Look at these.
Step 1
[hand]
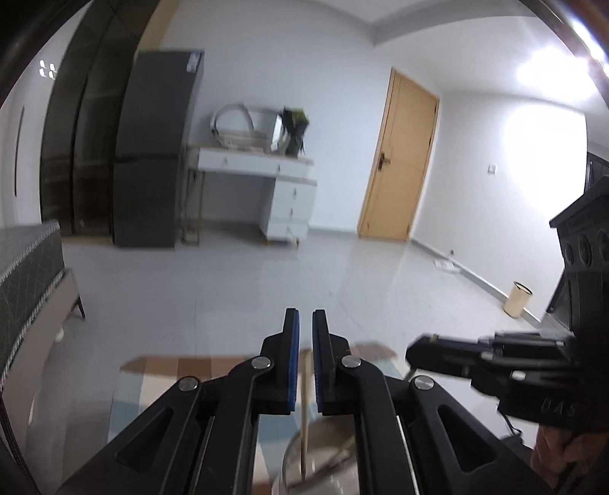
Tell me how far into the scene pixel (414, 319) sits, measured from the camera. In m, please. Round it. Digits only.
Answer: 1.3
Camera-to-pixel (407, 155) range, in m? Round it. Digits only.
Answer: 2.5
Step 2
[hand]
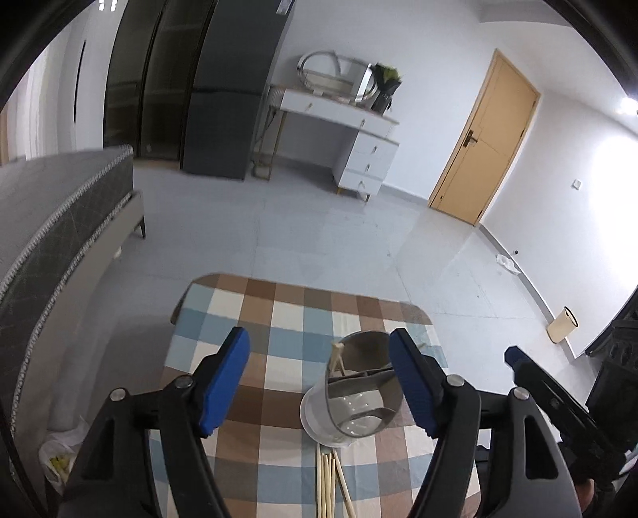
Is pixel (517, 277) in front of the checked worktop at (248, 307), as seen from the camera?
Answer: No.
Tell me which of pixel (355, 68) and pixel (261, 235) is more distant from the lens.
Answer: pixel (355, 68)
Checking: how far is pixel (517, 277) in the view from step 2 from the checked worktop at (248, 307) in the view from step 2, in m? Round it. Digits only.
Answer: 2.8
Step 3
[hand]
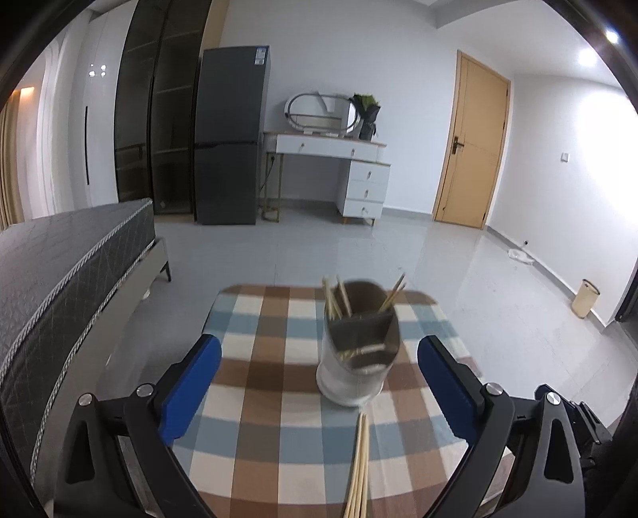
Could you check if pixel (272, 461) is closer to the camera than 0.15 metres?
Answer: No.
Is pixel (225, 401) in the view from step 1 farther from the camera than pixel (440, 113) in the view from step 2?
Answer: No.
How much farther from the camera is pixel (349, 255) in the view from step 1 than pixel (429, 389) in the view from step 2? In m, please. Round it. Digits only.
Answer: 2.1
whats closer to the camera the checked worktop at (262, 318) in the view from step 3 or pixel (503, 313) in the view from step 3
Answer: checked worktop at (262, 318) in the view from step 3
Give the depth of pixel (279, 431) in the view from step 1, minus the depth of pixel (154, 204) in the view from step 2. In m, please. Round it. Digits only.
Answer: -0.9
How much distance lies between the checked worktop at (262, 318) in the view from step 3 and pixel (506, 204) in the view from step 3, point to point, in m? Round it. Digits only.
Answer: 3.2
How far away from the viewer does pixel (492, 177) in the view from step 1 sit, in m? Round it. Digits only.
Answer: 1.9
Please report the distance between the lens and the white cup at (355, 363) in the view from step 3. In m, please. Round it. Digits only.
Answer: 0.3
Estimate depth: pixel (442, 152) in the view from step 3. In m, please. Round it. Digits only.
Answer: 2.2
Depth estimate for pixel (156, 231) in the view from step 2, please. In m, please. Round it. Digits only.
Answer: 1.0
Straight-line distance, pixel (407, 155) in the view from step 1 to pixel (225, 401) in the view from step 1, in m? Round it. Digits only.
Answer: 3.1
